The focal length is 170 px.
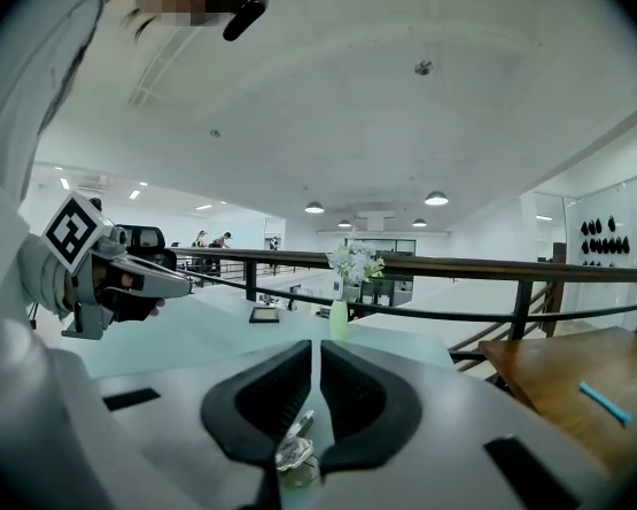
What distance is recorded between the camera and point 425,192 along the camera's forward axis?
4352mm

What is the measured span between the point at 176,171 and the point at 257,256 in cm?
308.4

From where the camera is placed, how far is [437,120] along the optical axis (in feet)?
7.321

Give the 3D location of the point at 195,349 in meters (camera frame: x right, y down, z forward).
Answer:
(-0.326, 0.253, 0.370)

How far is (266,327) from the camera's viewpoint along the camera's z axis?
0.563 metres

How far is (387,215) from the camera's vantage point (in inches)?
222.32

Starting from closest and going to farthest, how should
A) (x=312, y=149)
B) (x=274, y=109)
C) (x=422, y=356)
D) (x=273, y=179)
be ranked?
(x=422, y=356) < (x=274, y=109) < (x=312, y=149) < (x=273, y=179)

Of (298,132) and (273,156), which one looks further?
(273,156)

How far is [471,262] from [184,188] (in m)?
4.006

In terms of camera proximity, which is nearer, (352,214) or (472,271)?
(472,271)

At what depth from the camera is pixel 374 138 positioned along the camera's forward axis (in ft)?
9.878

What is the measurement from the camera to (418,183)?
4085 millimetres

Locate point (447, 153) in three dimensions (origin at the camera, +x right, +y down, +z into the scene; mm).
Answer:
(2766, -2178, 2900)

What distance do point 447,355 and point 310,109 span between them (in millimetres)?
3414

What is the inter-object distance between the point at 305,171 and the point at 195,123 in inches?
105.19

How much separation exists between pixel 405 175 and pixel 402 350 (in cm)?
465.5

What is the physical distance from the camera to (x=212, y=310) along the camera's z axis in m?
0.661

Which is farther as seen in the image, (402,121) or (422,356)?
(402,121)

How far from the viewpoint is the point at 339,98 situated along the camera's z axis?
2.175 m

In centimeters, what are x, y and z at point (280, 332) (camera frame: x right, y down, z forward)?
(-12.5, 25.7, 53.8)

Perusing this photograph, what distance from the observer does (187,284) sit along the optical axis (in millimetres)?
195

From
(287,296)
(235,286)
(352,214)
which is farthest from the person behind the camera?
(352,214)

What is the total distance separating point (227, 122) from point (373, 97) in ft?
8.199
